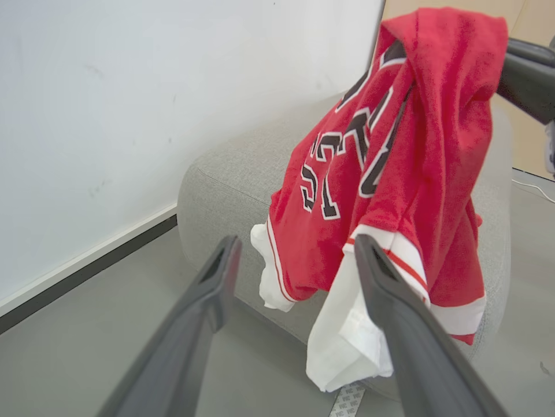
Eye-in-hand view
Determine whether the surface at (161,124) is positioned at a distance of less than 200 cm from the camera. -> yes
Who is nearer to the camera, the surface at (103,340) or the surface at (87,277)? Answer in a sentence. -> Between the surface at (103,340) and the surface at (87,277), the one that comes first in depth is the surface at (103,340).
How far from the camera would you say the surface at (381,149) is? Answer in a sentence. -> The surface at (381,149) has a depth from the camera of 14.5 cm.
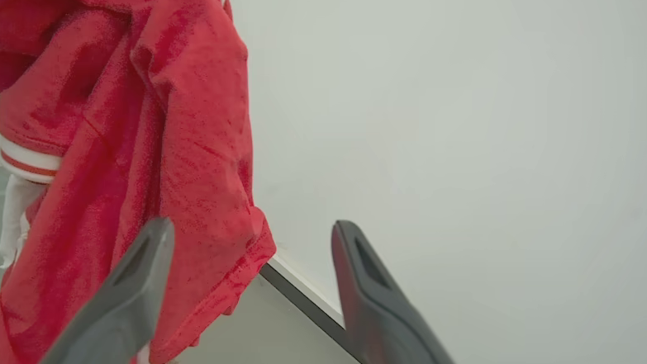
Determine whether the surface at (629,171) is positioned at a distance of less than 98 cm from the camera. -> yes
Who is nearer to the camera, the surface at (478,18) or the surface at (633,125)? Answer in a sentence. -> Between the surface at (478,18) and the surface at (633,125), the one that comes first in depth is the surface at (633,125).
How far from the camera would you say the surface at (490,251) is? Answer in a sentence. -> The surface at (490,251) has a depth from the camera of 68.7 cm.
